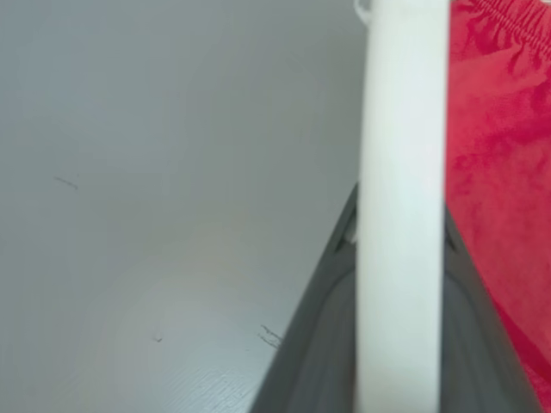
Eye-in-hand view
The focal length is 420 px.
Operator: Would the spot at (533, 323) be farther from the viewpoint than the spot at (219, 63)?
A: No B: Yes
Robot: A
Operator: depth from camera for the spot at (139, 46)
A: 20.6 cm B: 9.9 cm
Robot: A
Operator: Camera-to-spot at (199, 324) range?
A: 21.4 cm B: 13.3 cm
Robot: A
